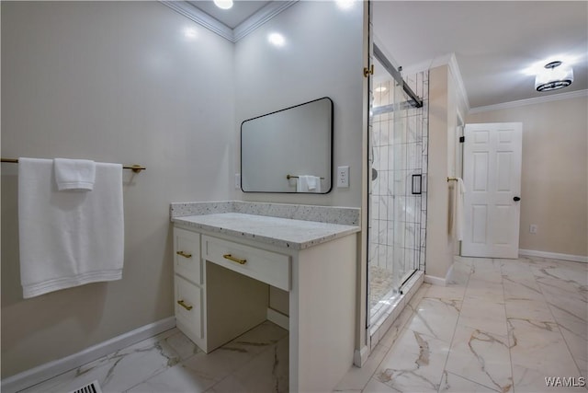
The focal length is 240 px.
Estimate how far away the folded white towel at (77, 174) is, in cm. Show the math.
Edge pixels: (54, 174), (95, 174)
Actual span ≈ 21.2 cm
Span in the image = 95 - 54 = 41 px
Distance = focal length · actual span / span in the image = 240 · 21.2 / 41 = 124.1 cm
